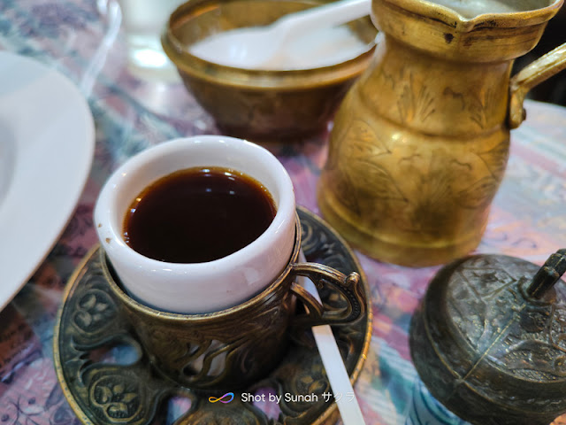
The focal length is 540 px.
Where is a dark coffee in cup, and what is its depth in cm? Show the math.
Pixel: (197, 215)
Edge pixels: (123, 229), (273, 201)
Apparent size = √((273 − 123)² + (229 − 201)²) = 153 px
Actual size ≈ 5.2 cm
Depth = focal length × actual size / apparent size = 540 × 5.2 / 153 = 18.4 cm
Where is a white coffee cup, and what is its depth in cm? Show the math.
Pixel: (197, 275)
Edge pixels: (102, 243), (294, 212)
Apparent size = √((294 − 102)² + (243 − 212)²) = 194 px
Actual size ≈ 5.7 cm
Depth = focal length × actual size / apparent size = 540 × 5.7 / 194 = 15.9 cm
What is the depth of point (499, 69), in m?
0.192
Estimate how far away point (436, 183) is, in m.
0.205
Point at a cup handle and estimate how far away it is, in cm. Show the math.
Pixel: (317, 306)
Edge pixels: (291, 285), (364, 307)
Apparent size = √((364 − 291)² + (307 − 285)²) = 76 px
Actual size ≈ 2.4 cm
Depth = focal length × actual size / apparent size = 540 × 2.4 / 76 = 17.1 cm
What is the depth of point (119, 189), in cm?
17.0
